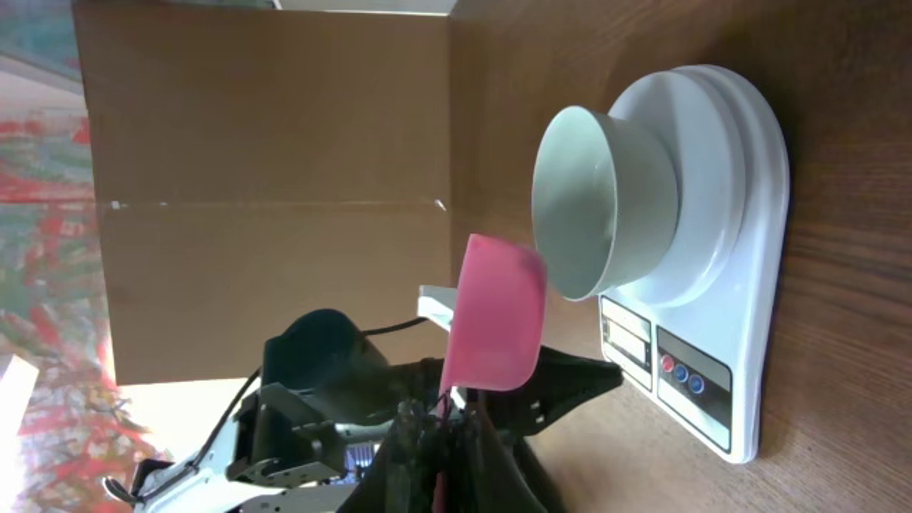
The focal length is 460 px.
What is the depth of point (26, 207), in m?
1.969
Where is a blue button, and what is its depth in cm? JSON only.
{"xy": [698, 385], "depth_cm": 27.7}
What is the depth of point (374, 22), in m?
1.018
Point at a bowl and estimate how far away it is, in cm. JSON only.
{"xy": [593, 232], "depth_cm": 33.9}
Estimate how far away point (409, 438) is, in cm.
7.5
